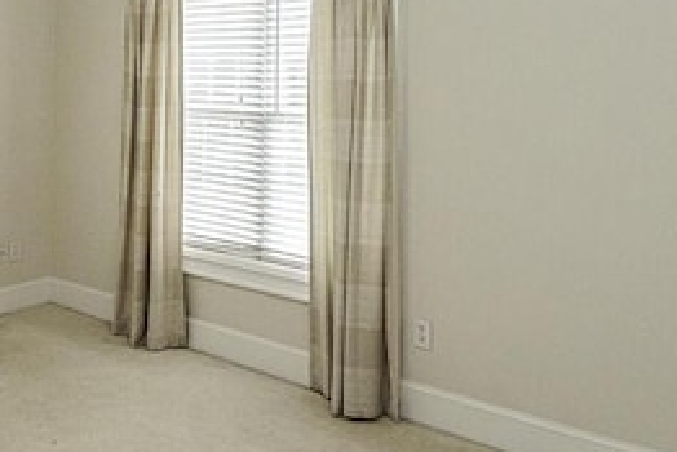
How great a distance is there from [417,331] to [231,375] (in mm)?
998

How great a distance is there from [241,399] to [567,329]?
1446 mm

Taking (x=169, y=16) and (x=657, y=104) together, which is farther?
(x=169, y=16)

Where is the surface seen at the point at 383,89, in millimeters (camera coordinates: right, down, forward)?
(186, -611, 3573)

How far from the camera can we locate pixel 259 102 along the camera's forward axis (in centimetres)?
414

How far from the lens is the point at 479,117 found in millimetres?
3492

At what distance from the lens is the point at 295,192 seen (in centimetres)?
411

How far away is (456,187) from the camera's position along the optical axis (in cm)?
359

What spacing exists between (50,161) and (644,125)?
349cm

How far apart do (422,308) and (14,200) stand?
2671 millimetres

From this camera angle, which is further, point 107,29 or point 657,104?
point 107,29

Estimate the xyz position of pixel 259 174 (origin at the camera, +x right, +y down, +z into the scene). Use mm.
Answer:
(-426, -276, 4223)

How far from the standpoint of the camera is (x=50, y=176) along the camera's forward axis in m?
5.01

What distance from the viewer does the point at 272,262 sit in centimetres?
421

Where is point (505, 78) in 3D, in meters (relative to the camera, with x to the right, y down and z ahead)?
(0.66, -0.62, 3.41)

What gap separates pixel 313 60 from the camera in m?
3.75

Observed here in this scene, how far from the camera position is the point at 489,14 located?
3409mm

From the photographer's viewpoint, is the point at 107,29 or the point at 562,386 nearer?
the point at 562,386

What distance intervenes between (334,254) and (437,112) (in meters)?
0.80

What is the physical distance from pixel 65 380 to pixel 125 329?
719 millimetres

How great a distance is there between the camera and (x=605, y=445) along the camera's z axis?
3.39m
